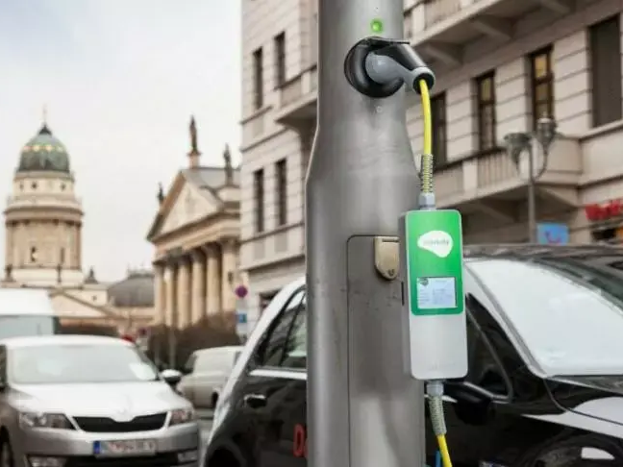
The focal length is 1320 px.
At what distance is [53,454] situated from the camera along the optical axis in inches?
431

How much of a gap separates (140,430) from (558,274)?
7146 millimetres

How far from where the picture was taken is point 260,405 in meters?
5.52

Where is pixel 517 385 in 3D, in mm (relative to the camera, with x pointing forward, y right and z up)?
(4029, 631, -466)

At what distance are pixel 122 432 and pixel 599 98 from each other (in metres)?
14.2

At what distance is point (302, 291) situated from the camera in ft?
18.8

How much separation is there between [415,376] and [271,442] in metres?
2.28

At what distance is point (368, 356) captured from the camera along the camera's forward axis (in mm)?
3388

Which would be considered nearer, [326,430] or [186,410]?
[326,430]

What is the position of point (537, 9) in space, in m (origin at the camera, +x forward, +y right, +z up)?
(24.24, 4.17, 4.13)

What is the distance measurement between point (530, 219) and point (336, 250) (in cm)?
1793

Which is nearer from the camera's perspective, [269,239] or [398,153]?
[398,153]

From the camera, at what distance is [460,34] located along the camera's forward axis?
26150 millimetres

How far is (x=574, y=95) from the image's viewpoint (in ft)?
76.9

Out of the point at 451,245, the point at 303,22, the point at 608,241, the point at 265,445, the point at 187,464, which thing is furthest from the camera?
the point at 303,22

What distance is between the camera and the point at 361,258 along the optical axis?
3.45 meters

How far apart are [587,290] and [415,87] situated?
58.1 inches

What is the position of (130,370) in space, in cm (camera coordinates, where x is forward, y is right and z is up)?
(1269, -175, -132)

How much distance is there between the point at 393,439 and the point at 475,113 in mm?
23752

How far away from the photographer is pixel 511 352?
164 inches

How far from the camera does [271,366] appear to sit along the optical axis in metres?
5.73

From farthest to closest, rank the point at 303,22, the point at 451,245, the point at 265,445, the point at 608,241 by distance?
the point at 303,22, the point at 608,241, the point at 265,445, the point at 451,245

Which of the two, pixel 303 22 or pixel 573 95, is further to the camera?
pixel 303 22
